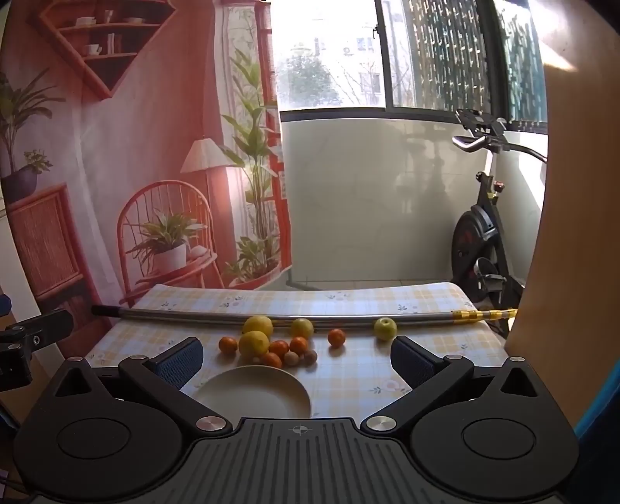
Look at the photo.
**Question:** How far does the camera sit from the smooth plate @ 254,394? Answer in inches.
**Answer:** 18.1 in

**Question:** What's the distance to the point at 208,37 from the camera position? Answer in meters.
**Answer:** 0.845 m

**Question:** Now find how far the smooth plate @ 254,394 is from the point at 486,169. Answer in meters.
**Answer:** 1.289 m

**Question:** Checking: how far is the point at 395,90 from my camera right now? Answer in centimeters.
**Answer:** 140.1 cm

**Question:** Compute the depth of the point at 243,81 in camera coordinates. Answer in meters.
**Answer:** 1.063 m

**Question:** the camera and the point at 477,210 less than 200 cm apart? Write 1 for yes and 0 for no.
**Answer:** 1

